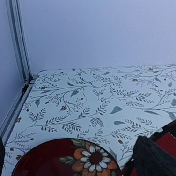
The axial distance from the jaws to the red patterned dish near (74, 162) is 7.2 centimeters.
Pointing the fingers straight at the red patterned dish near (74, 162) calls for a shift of 0.9 centimeters right and 14.3 centimeters down.
